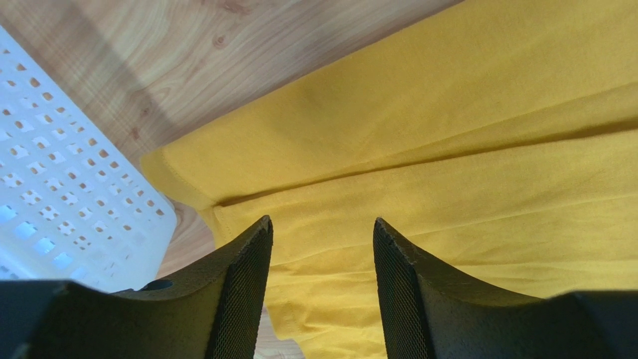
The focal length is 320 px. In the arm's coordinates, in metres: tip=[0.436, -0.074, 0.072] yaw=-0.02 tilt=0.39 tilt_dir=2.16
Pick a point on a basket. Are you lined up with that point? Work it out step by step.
Basket: pixel (89, 221)
Where the gripper would land: (343, 168)
Gap right in the image ~ -0.135 m
Gap up in the image ~ -0.021 m
Image right, in the arm's axes = (cos(yaw), sin(yaw)) = (cos(-0.02), sin(-0.02)) = (1.000, -0.020)
Image up, in the arm's axes = (-sin(yaw), cos(yaw)) = (0.020, 1.000)
Move = gap right * image right + gap up * image up = -0.135 * (1.000, -0.020) + (-0.021) * (0.020, 1.000) = (-0.135, -0.018) m
New position = tip + move = (0.436, -0.074) + (-0.135, -0.018) = (0.301, -0.092) m
Length of the move = sqrt((-0.135)**2 + (-0.018)**2) = 0.136 m
Lined up (within 0.02 m)? 0.136 >= 0.02, so no
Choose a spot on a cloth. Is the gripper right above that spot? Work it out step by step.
Cloth: pixel (457, 133)
Where the gripper would land: (343, 168)
Gap right in the image ~ 0.058 m
Gap up in the image ~ 0.029 m
Image right, in the arm's axes = (cos(yaw), sin(yaw)) = (cos(-0.02), sin(-0.02)) = (1.000, -0.020)
Image up, in the arm's axes = (-sin(yaw), cos(yaw)) = (0.020, 1.000)
Move = gap right * image right + gap up * image up = 0.058 * (1.000, -0.020) + 0.029 * (0.020, 1.000) = (0.059, 0.028) m
New position = tip + move = (0.436, -0.074) + (0.059, 0.028) = (0.495, -0.046) m
Length of the move = sqrt(0.059**2 + 0.028**2) = 0.065 m
Lined up (within 0.02 m)? 0.065 >= 0.02, so no
